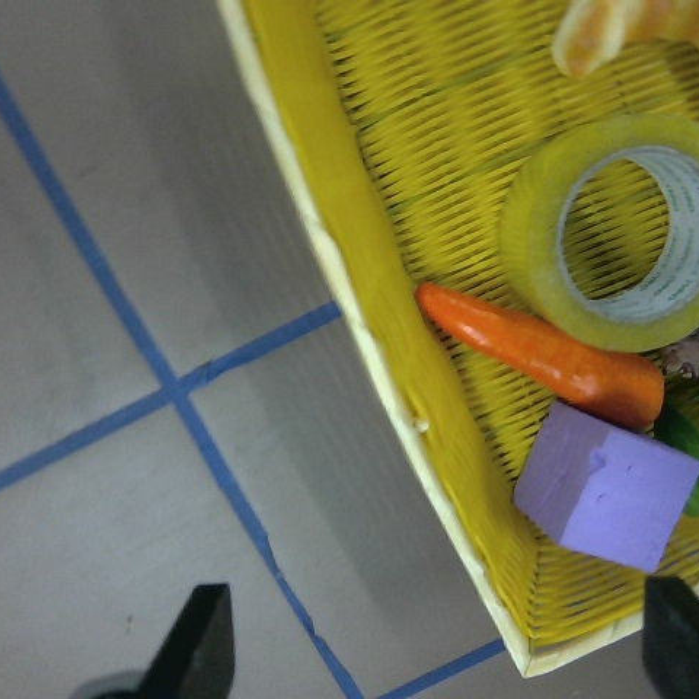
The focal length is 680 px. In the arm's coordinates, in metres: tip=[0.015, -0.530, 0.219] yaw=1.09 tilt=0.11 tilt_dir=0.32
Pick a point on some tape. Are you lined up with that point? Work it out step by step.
Tape: at (692, 166)
Where the gripper would land: (385, 419)
Gap right in the picture ≈ 0.146 m
Gap up in the picture ≈ 0.111 m
Picture right, in the arm's axes = (cos(yaw), sin(yaw)) = (cos(1.09), sin(1.09)) = (0.462, 0.887)
Picture up, in the arm's axes = (-sin(yaw), cos(yaw)) = (-0.887, 0.462)
Move = gap right · picture right + gap up · picture up = 0.146 · (0.462, 0.887) + 0.111 · (-0.887, 0.462) = (-0.031, 0.181) m
Goal = tip + move = (0.015, -0.530) + (-0.031, 0.181) = (-0.016, -0.349) m
Distance to move = √((-0.031)² + 0.181²) = 0.184 m
Lined up (within 0.02 m)? 0.184 ≥ 0.02, so no
